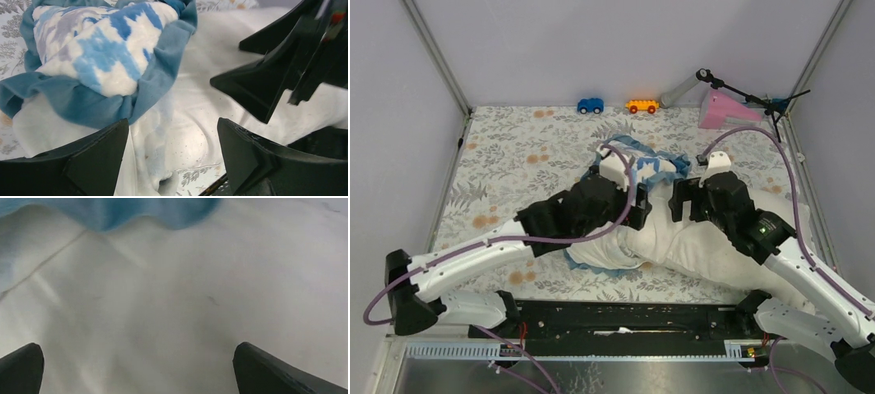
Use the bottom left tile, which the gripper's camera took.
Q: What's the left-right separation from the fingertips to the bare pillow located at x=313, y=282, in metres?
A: Close to 0.084 metres right.
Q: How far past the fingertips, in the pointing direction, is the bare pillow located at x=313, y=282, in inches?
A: About 1.3 inches, forward only.
